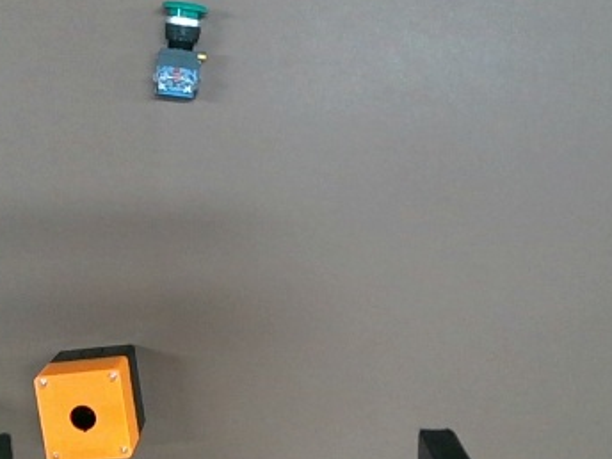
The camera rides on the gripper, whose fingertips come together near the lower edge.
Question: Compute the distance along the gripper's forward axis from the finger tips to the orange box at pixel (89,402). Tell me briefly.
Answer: The orange box: 0.388 m.

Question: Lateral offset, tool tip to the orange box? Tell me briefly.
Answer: Approximately 0.128 m left.

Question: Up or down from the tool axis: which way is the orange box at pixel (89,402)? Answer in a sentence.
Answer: Go down.

